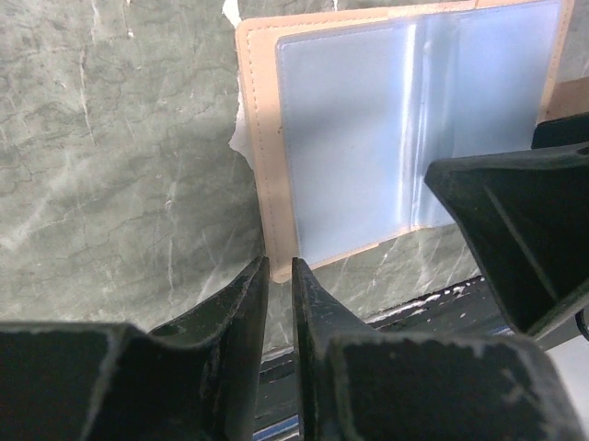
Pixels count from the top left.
(1) what depth is pixel (33, 99) at
Solution: The distance from the camera to pixel (33, 99) is 10.5 cm.
(2) I want to know how far pixel (25, 247) is from pixel (33, 99).
Solution: Pixel (33, 99) lies at a distance from pixel (25, 247) of about 5.0 cm.
(3) Compare the depth of pixel (368, 22) and pixel (486, 71). Which is farther?
Solution: Seen from the camera, of pixel (368, 22) and pixel (486, 71) the further one is pixel (486, 71).
